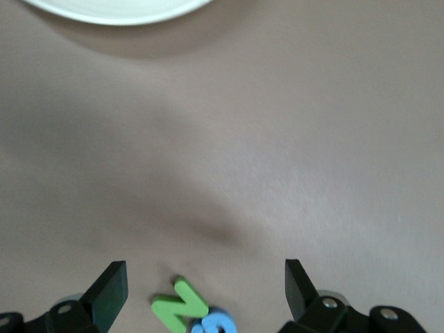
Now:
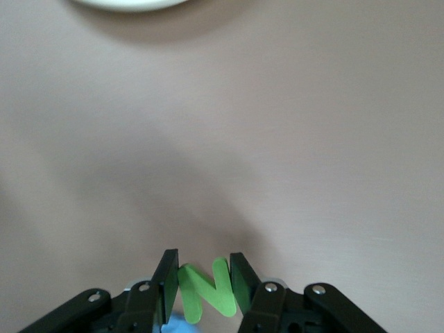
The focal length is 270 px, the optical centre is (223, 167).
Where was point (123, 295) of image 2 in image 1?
on the gripper
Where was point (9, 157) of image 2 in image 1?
[27, 211]
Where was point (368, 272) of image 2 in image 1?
[389, 249]
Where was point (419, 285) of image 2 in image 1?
[427, 250]
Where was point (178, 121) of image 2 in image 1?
[205, 143]
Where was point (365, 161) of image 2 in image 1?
[380, 155]
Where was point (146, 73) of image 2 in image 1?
[159, 95]
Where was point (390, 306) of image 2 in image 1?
[407, 271]
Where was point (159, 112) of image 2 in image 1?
[183, 136]
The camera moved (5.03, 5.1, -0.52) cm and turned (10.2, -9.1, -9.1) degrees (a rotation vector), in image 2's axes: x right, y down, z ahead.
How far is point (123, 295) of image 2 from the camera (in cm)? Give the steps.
In image 1: it moves with the camera, so can't triangulate
Estimated depth ~ 12.1 cm
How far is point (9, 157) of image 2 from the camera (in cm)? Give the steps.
In image 1: (27, 211)
Lens distortion: small
With the camera's turn undone = (27, 211) rotated by (-10.2, 9.1, 9.1) degrees = (73, 228)
Parallax in y = 228 - 157 = 71 px
Pixels from centre = 228 - 167 = 61 px
Depth = (focal length * move down - pixels from centre * move ahead) / parallax = (270 * 5.1 - 61 * (-0.52)) / 71 = (1377 - (-31.72)) / 71 = 1408.72 / 71 = 19.8 cm
